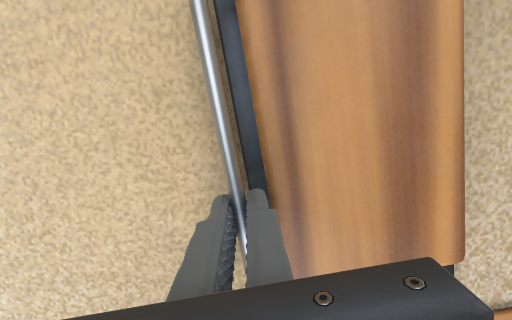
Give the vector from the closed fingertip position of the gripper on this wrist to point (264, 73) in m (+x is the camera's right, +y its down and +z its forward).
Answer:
(0.014, -0.083, -0.019)

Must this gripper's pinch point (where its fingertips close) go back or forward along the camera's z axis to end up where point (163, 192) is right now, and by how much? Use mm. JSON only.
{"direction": "forward", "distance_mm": 29}

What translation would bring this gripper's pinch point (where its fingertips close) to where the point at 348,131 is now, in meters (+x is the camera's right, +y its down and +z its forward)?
(0.066, -0.050, -0.010)

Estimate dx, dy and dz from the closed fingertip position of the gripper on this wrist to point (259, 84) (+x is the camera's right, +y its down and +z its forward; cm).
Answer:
(1.1, -7.7, -1.7)

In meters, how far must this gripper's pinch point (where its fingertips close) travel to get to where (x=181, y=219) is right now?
0.061

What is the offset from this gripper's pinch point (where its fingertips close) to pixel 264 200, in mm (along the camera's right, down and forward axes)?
(14, -9, -23)

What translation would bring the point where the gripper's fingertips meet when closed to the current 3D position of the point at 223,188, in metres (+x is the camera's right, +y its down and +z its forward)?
(-0.016, -0.010, 0.029)

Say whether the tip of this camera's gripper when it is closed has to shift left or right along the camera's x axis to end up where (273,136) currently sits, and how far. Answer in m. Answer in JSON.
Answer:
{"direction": "right", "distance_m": 0.020}

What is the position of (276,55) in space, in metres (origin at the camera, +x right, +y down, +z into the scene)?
(0.012, -0.061, 0.162)

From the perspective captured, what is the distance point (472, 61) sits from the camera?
0.193 metres

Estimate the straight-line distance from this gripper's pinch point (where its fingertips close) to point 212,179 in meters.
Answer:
0.040

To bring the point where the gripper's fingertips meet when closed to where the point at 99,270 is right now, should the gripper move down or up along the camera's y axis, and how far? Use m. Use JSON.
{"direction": "down", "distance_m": 0.057}

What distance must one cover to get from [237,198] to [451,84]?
0.475ft

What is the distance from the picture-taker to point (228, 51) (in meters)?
0.180

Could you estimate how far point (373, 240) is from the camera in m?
0.189

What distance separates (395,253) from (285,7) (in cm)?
17.3

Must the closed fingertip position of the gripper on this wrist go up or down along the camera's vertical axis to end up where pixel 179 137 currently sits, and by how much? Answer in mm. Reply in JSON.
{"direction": "up", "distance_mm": 48}

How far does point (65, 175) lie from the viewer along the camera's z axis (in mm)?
208

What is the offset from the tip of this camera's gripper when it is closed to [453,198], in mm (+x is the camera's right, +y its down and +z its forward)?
(139, -7, 1)

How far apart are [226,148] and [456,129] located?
142 millimetres
